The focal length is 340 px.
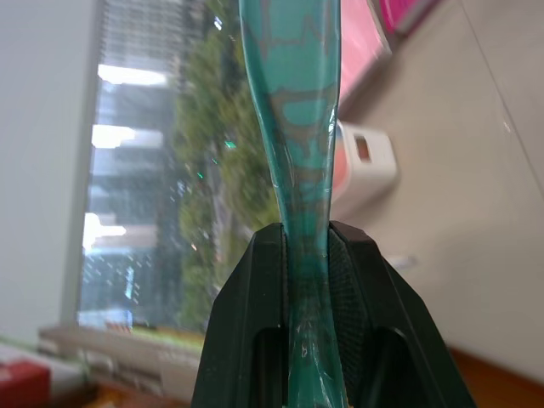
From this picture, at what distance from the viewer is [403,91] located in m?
0.362

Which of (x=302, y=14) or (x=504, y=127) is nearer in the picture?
(x=302, y=14)

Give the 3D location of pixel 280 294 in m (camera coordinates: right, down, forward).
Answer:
(0.001, 0.017, 0.065)

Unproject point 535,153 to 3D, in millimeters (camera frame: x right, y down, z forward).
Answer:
(190, -38, 240)

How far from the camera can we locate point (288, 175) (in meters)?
0.092

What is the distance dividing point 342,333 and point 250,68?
3.10 inches

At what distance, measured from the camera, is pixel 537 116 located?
23.9 cm

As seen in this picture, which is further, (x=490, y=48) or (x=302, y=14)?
(x=490, y=48)

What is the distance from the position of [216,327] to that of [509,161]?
0.278 metres

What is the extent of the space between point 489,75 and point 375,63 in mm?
148

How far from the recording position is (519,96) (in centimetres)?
25.1

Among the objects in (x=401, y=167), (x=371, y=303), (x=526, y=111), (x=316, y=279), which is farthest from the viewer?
(x=401, y=167)

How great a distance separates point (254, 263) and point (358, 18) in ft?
1.452

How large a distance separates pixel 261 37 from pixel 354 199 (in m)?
0.329

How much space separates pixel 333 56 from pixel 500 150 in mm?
229

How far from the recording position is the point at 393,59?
37.5cm

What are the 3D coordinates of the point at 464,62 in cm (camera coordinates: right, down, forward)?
(17.2, -12.8, 29.6)

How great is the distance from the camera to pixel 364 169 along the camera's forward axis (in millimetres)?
384

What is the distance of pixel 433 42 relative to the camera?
12.88 inches

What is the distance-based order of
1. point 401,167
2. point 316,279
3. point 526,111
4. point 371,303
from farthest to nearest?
point 401,167, point 526,111, point 316,279, point 371,303

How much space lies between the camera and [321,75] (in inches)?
3.87

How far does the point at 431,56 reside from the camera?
1.082ft
